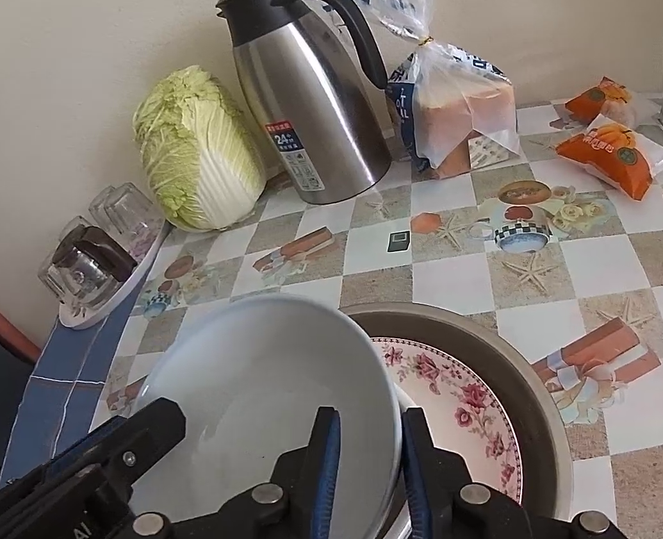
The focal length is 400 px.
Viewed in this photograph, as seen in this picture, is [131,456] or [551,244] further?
[551,244]

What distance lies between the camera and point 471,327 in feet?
0.718

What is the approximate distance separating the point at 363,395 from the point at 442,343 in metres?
0.114

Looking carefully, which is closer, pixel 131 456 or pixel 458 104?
pixel 131 456

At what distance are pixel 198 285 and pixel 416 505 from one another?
1.408 feet

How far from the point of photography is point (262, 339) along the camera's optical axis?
0.520ft

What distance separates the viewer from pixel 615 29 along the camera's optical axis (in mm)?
345

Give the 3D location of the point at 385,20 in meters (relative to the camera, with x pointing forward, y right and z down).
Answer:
(0.319, 0.045, -0.240)

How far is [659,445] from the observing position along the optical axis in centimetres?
16.2

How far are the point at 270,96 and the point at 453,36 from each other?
245 mm

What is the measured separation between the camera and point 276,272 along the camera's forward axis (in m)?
0.413

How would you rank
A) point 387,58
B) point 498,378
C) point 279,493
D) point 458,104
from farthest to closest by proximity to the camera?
point 387,58, point 458,104, point 498,378, point 279,493

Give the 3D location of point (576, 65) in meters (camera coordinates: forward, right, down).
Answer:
(0.401, 0.315, -0.286)

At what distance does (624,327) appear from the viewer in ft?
0.732

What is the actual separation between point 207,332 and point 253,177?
0.352m

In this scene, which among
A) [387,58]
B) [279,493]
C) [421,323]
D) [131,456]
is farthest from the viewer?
[387,58]

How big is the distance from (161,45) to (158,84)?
0.418ft

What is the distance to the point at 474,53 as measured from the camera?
0.431 m

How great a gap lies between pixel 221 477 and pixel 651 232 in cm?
36.5

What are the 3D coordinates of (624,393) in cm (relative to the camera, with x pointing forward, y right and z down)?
(19.6, 19.1, 7.6)

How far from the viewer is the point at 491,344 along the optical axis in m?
0.206

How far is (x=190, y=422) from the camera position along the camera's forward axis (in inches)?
6.06

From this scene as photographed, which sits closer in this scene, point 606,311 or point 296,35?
point 606,311
